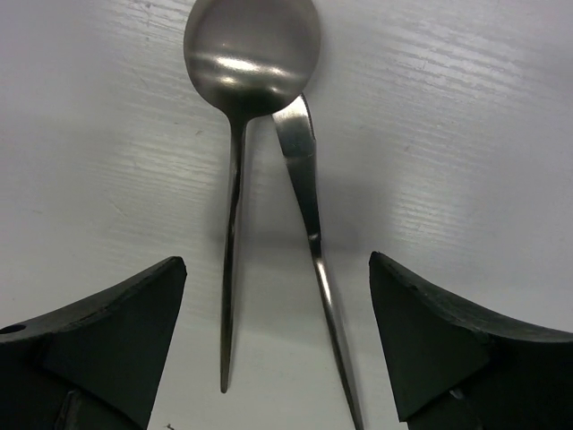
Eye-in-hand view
How far forward of the tool tip is the slender silver utensil near [293, 121], along the tool axis? Use cm. Digits only.
4.1
